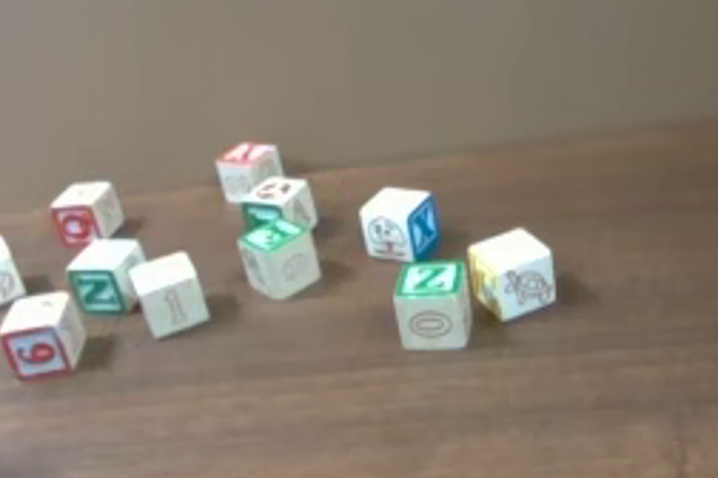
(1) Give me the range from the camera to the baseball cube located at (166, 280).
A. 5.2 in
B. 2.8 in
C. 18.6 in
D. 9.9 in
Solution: C. 18.6 in
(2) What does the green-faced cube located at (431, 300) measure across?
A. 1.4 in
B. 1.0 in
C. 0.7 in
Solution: A. 1.4 in
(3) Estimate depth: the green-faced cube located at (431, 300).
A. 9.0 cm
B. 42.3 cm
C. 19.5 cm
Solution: B. 42.3 cm
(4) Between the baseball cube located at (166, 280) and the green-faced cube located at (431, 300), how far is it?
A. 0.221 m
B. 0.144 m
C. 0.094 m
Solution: B. 0.144 m
